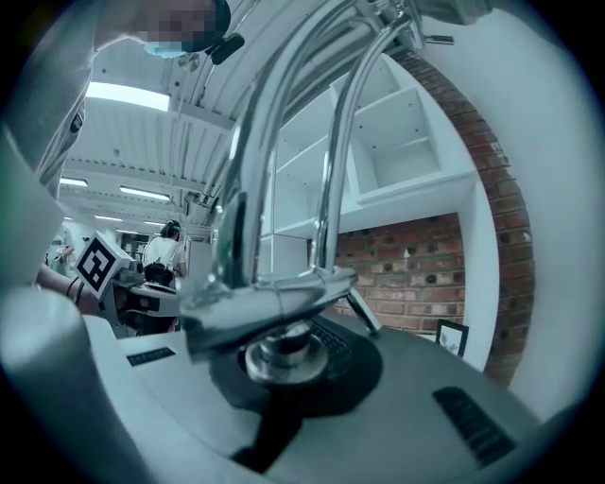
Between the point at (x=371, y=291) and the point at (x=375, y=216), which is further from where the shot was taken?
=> point at (x=371, y=291)
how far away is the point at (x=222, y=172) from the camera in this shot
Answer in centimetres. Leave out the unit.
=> 197.5
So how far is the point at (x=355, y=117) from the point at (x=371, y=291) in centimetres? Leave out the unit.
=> 68.7
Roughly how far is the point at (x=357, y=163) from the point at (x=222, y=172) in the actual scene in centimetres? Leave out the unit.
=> 230.4
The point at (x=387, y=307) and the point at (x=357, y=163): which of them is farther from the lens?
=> point at (x=387, y=307)
